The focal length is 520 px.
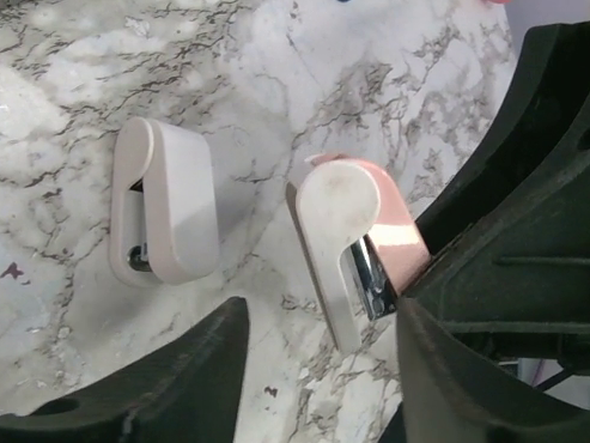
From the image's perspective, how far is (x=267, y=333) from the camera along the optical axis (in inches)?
10.67

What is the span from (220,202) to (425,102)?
0.771 feet

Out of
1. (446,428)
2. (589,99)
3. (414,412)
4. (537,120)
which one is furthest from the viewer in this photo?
(537,120)

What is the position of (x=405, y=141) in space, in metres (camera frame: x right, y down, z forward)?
(0.084, -0.060, 0.391)

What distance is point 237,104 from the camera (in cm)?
27.1

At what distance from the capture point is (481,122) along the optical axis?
0.508 m

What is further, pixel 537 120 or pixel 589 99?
pixel 537 120

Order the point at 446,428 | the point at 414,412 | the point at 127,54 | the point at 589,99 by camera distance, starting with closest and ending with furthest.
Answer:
1. the point at 446,428
2. the point at 414,412
3. the point at 589,99
4. the point at 127,54

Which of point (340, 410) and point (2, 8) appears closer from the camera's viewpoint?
point (2, 8)

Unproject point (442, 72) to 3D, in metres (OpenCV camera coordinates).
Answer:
(0.130, -0.130, 0.449)

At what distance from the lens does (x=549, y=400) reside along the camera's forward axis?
0.070 metres

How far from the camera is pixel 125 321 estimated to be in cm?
21.5

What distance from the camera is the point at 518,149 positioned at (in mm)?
187

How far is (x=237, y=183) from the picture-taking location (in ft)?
0.873

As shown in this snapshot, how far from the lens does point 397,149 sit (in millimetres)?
383

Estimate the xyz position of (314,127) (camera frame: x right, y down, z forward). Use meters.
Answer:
(0.012, -0.056, 0.314)

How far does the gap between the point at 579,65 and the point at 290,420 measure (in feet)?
0.716

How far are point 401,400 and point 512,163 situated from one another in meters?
0.225

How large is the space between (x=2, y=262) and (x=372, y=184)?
0.423 ft

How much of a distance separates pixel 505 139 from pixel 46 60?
17.3 cm

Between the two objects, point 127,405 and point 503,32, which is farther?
point 503,32

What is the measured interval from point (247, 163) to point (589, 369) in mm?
309

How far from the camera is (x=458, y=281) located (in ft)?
0.523
